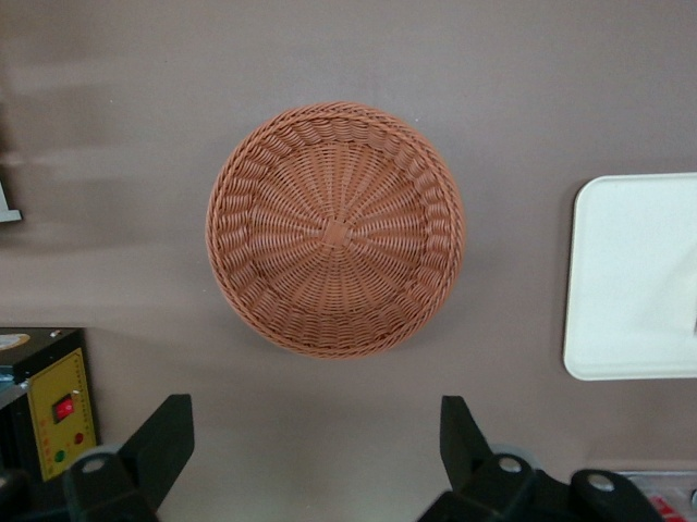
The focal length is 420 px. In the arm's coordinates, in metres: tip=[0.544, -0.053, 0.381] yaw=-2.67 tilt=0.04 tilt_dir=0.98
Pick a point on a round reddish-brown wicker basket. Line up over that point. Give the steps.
Round reddish-brown wicker basket: pixel (334, 225)
Where the gripper would land: (350, 254)
Gap right in the picture ≈ -0.018 m
Gap up in the picture ≈ 0.036 m
Picture right, in the arm's axes = (cos(yaw), sin(yaw)) = (cos(-2.67), sin(-2.67)) = (-0.891, -0.454)
Picture up, in the arm's axes = (-sin(yaw), cos(yaw)) = (0.454, -0.891)
Move = gap right · picture right + gap up · picture up = -0.018 · (-0.891, -0.454) + 0.036 · (0.454, -0.891) = (0.032, -0.024) m
Goal = tip + move = (0.544, -0.053) + (0.032, -0.024) = (0.576, -0.077) m
Distance to move = √(0.032² + (-0.024)²) = 0.040 m
Already lined up (within 0.02 m)? 0.040 ≥ 0.02, so no
